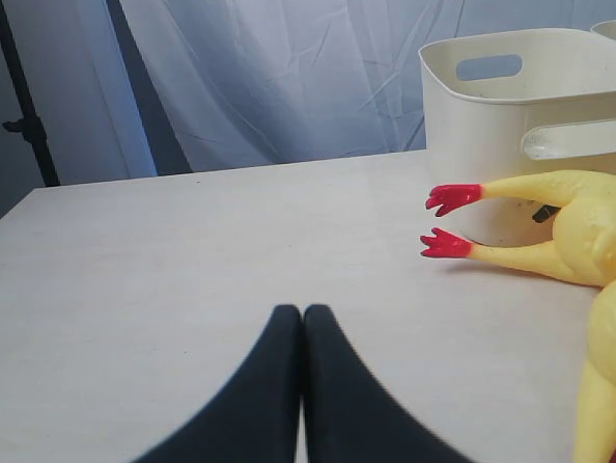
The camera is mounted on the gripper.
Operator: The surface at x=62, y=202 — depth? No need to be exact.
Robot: ~671mm.
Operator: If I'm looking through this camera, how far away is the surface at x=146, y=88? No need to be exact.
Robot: ~941mm.
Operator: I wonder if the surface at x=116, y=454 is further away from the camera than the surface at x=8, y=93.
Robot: Nope.
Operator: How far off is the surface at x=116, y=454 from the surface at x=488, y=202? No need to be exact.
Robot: ~341mm.
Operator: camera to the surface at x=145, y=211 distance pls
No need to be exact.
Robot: ~619mm.
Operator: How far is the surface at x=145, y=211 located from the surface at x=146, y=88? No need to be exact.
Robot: ~416mm.
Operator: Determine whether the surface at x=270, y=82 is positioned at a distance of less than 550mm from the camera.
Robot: Nope.
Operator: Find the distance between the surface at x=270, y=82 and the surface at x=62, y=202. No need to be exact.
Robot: ~372mm.
